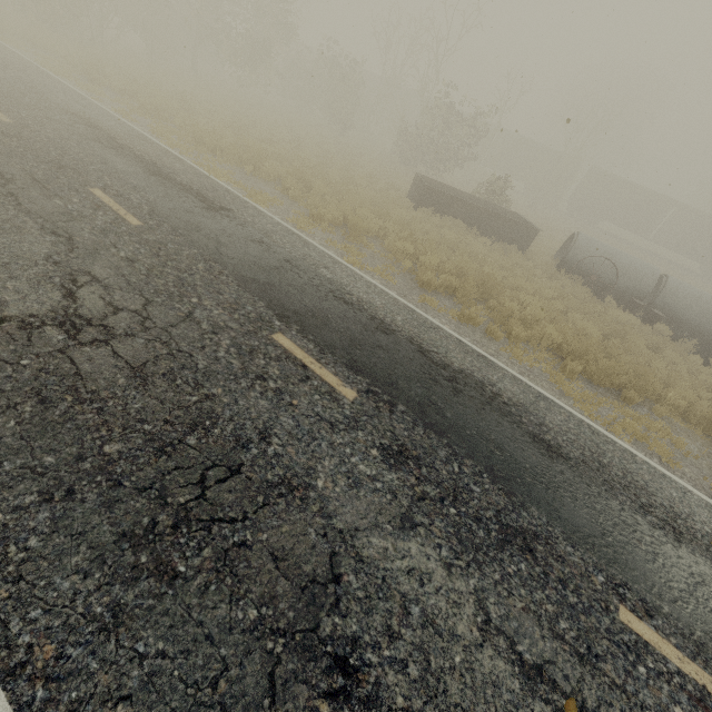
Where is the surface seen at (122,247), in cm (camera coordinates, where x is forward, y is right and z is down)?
(554, -363, -169)

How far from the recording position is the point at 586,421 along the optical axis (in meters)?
6.50

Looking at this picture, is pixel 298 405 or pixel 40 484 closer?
pixel 40 484

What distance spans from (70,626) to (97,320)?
10.4ft

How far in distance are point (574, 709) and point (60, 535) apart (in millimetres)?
4078

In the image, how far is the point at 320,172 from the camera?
47.5ft

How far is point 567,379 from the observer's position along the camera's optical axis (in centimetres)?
797

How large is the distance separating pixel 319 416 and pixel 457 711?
272 cm

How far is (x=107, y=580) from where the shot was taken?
247cm

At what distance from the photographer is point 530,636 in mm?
3062

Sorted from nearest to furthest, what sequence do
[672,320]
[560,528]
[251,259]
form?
1. [560,528]
2. [251,259]
3. [672,320]

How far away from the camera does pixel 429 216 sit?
584 inches

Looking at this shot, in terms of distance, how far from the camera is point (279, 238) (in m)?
8.06

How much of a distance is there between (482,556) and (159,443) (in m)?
3.29

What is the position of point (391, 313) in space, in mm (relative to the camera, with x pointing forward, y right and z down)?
(7066, 696, -850)

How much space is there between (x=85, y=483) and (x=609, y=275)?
17.9 meters

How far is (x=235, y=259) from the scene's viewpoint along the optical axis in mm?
6465

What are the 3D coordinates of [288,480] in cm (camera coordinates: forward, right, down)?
(345, -65, 120)

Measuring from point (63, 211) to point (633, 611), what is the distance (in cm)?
924

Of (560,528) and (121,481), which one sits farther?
(560,528)

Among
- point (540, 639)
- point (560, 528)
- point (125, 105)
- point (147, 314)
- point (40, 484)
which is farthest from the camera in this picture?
point (125, 105)

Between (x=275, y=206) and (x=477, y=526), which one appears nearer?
(x=477, y=526)
